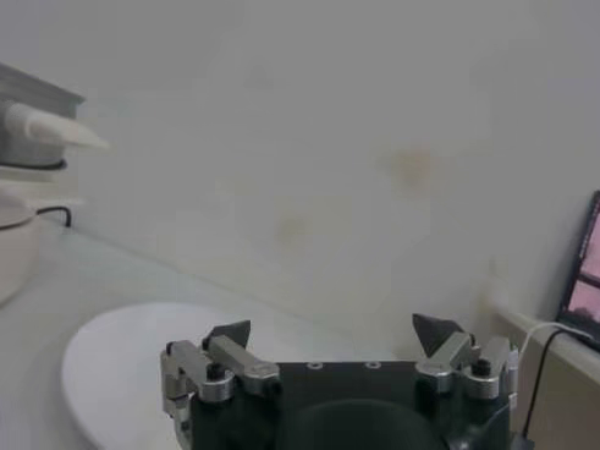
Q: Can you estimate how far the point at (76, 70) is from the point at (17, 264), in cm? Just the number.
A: 43
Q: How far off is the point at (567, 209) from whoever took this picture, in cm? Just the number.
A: 71
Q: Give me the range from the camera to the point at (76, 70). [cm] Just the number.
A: 69
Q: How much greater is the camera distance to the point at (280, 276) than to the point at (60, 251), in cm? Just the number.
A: 12
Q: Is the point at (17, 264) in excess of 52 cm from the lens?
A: Nope.
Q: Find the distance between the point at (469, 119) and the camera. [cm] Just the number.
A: 68
